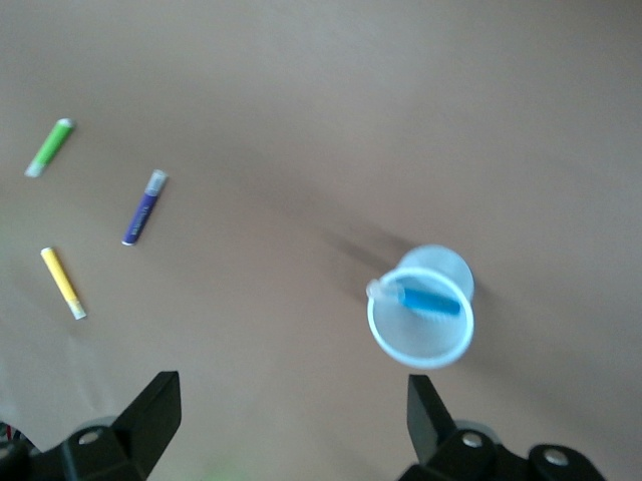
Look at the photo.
how far from the blue marker @ [156, 180] are the gripper tips right now
[inches] Digits only.
17.5
